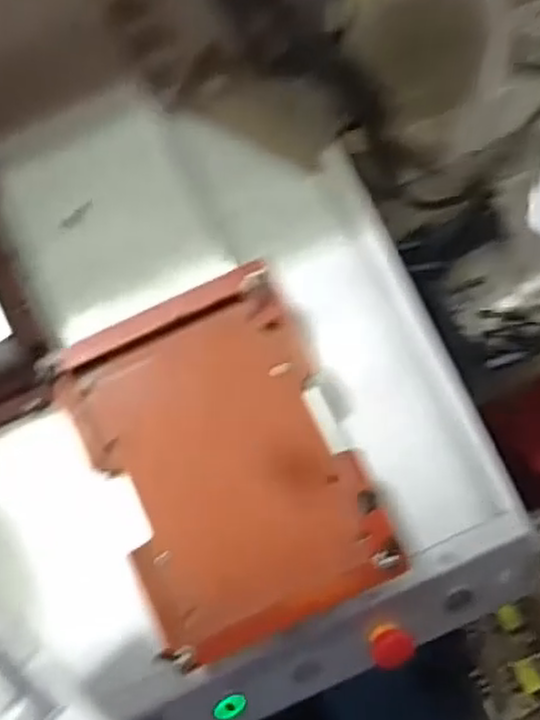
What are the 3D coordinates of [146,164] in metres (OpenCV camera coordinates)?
(-0.088, -0.133, 0.547)

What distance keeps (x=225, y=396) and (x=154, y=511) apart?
88 mm

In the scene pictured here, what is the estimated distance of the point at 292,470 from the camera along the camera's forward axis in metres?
0.48

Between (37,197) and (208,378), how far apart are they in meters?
0.18

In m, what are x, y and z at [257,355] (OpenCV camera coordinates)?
(-0.009, -0.001, 0.497)

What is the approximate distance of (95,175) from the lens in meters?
0.55

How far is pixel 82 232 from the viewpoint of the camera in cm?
53.3

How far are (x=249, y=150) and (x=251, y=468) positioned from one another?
0.774ft

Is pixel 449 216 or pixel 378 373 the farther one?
pixel 449 216

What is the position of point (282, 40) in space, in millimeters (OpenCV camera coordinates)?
(7, -226, 585)

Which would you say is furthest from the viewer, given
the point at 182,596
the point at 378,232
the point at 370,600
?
the point at 378,232

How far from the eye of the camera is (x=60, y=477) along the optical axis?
1.767 feet

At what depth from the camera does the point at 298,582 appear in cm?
45.8

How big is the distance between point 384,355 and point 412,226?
0.18 m

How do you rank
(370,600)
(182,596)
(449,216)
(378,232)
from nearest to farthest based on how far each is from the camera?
1. (182,596)
2. (370,600)
3. (378,232)
4. (449,216)

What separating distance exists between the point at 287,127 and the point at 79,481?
0.30m

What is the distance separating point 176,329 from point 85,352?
61 mm

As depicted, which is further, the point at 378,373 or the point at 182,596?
the point at 378,373

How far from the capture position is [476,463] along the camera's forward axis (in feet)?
1.73

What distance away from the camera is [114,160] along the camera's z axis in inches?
21.59

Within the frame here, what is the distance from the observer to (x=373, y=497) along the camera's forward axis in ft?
1.53

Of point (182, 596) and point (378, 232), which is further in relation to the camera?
point (378, 232)

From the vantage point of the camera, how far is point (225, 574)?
1.517ft
